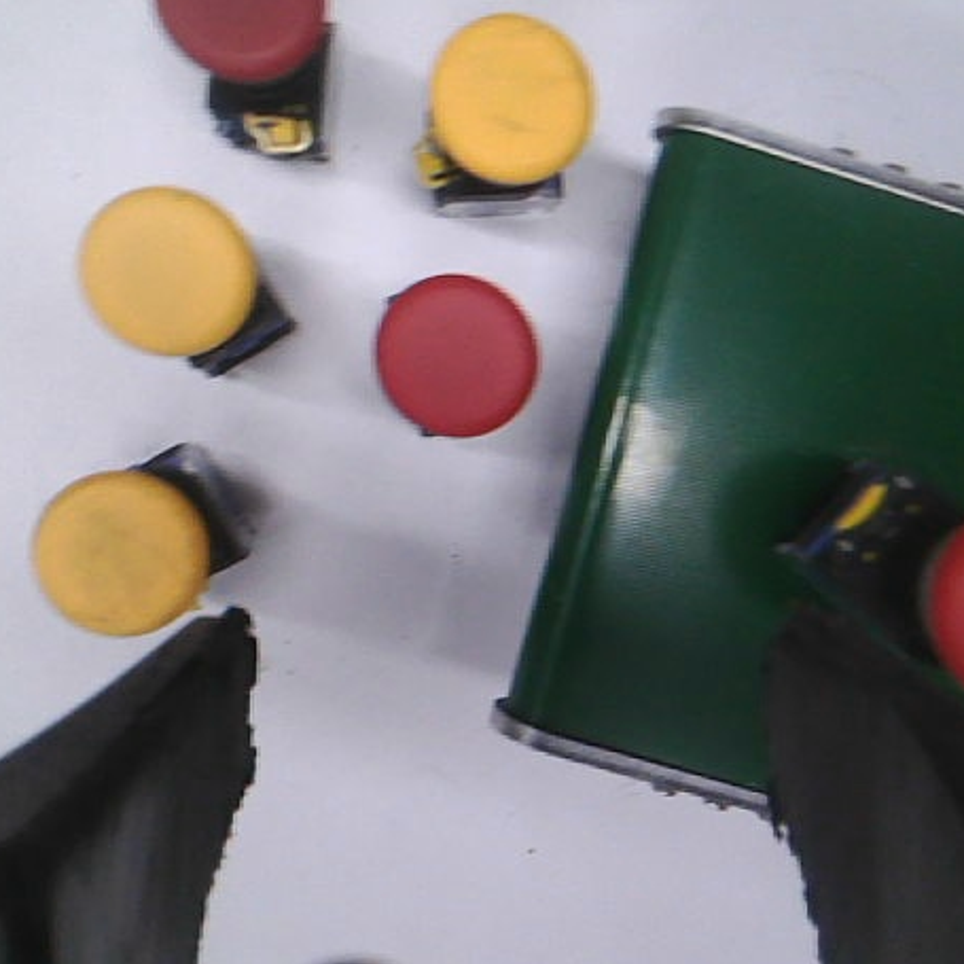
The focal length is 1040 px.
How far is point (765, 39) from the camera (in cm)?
31.7
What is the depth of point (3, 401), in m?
0.303
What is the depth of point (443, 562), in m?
0.315
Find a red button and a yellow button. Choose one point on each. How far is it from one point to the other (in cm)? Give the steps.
Red button: at (456, 342), depth: about 23.8 cm
Yellow button: at (511, 94), depth: about 23.8 cm
Offset in the image plane: about 5.8 cm
Depth offset = 23.8 - 23.8 = 0.0 cm
Distance = sqrt(offset in the image plane^2 + depth offset^2) = sqrt(5.8^2 + 0.0^2) = 5.8 cm
